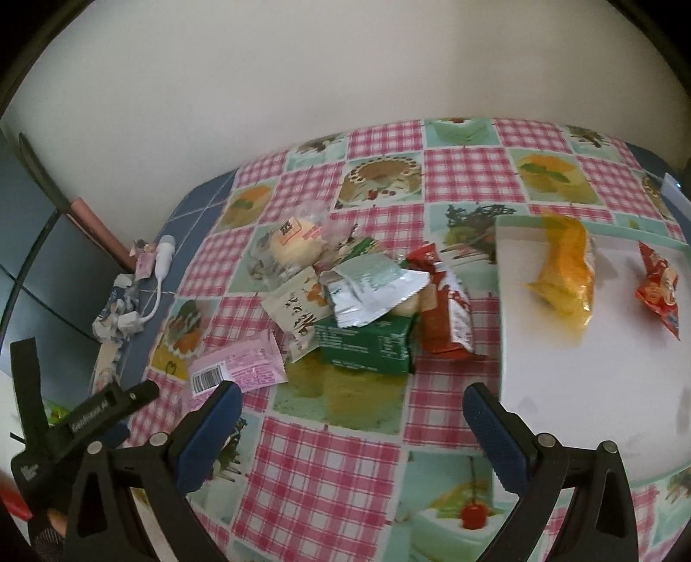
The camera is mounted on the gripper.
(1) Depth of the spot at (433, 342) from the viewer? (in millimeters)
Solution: 161 mm
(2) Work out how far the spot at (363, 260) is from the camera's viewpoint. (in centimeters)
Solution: 20.0 cm
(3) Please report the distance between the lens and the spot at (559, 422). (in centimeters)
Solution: 13.0 cm
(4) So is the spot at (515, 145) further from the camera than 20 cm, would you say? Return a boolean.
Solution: True
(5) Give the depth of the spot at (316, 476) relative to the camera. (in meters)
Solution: 0.172 m
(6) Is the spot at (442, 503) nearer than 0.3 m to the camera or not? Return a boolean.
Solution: True
